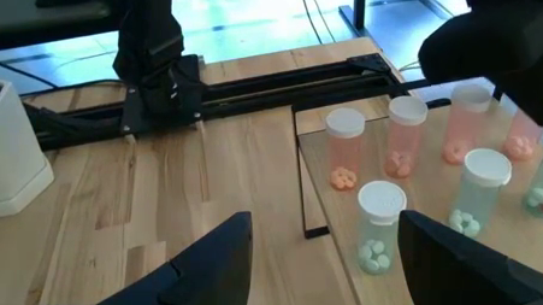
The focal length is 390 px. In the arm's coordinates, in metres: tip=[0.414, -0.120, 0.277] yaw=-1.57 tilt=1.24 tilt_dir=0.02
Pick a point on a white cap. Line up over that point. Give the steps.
White cap: at (381, 195)
Going straight down, the gripper lands: below the image
Error right in the image ≈ 0.034 m
Error up in the image ≈ 0.080 m
Image right, in the arm's axes = (cos(yaw), sin(yaw)) = (cos(-1.57), sin(-1.57)) = (0.001, -1.000)
Image up, in the arm's axes = (-sin(yaw), cos(yaw)) = (1.000, 0.001)
Move = error right × image right + error up × image up = 0.034 × (0.001, -1.000) + 0.080 × (1.000, 0.001) = (0.080, -0.034) m
New position = tip + move = (0.414, -0.120) + (0.080, -0.034) = (0.494, -0.154) m
Distance to move = √(0.080² + (-0.034)²) = 0.087 m
Lined up before moving (within 0.02 m)? 0.087 ≥ 0.02, so no
